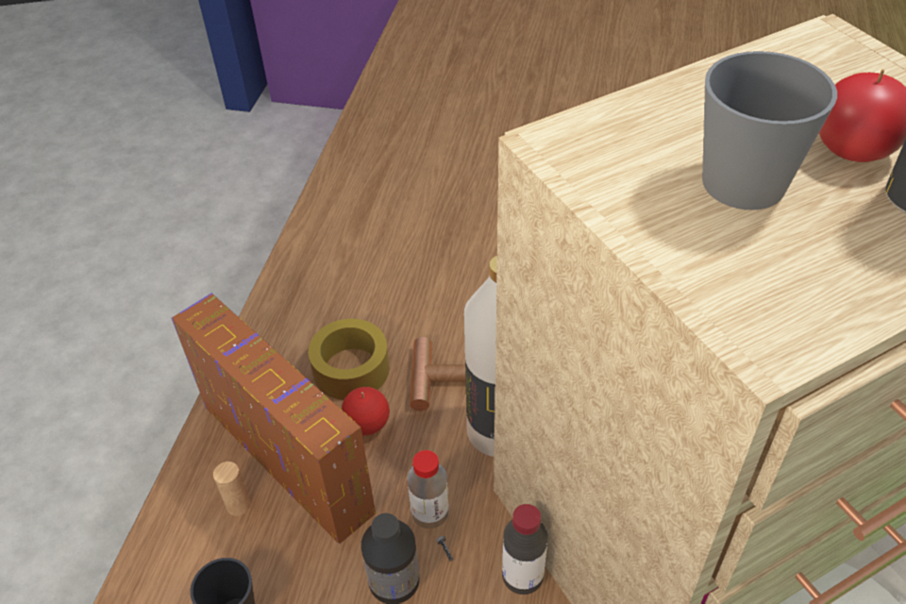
Prompt: how far away is the box at (x=278, y=416) from the camera in this shot
In inches, please. Number only.
Response: 39.1

Prompt: Can you tell how far the cylinder at (x=232, y=488) is from the camera, in inches? Number only.
Response: 42.5

Prompt: please estimate depth for the bottle at (x=427, y=491)
In inches, please. Number only.
Response: 41.1

Prompt: The point at (x=5, y=578) and the box at (x=278, y=416): distance, in inches? Number only.
Response: 45.7

Prompt: How far away from the viewer does the point at (x=897, y=597) sit, in inches? Number only.
Response: 39.8

